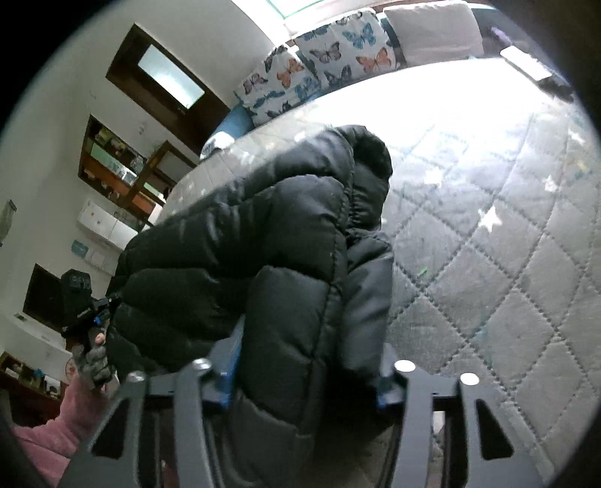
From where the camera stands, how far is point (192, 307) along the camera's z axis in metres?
0.158

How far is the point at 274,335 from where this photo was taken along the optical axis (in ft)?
0.286

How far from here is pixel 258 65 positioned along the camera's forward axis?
1228 mm

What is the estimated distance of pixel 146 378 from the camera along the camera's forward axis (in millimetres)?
61

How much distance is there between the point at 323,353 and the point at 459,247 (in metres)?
0.126

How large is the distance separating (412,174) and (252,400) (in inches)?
8.56

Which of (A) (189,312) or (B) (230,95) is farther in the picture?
(B) (230,95)

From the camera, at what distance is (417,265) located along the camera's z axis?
0.156 m

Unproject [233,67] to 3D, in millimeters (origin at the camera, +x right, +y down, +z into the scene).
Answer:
(-525, -1421, 1234)

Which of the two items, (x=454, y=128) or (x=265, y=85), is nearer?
(x=454, y=128)

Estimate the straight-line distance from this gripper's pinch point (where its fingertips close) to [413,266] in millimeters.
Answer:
90

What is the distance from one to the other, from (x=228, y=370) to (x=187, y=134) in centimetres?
249.0

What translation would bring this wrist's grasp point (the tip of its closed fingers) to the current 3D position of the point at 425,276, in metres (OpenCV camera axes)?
(0.086, -0.022, 0.019)

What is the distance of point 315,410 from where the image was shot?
3.04 inches

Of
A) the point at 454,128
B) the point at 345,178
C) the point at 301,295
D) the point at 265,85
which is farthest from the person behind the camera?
the point at 265,85

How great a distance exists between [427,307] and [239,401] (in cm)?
12.8

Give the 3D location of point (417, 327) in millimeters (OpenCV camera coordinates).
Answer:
(77, 47, 136)

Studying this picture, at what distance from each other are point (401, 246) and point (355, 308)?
0.096 m

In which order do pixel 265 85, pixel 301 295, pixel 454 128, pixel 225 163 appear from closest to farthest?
1. pixel 301 295
2. pixel 454 128
3. pixel 225 163
4. pixel 265 85

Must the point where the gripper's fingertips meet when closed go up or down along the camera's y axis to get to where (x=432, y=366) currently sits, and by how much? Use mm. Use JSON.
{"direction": "down", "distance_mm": 33}

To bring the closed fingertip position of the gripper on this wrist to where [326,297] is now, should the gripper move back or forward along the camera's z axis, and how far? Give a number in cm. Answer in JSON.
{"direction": "back", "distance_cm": 3.2}

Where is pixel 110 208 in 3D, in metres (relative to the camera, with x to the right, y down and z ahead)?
(-2.927, -0.728, 2.550)

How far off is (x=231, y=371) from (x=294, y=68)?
159.1cm

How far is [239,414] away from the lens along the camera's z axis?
7.1cm

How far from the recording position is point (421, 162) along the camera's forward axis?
7.61 inches

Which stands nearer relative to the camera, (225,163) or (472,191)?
(472,191)

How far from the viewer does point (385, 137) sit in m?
0.241
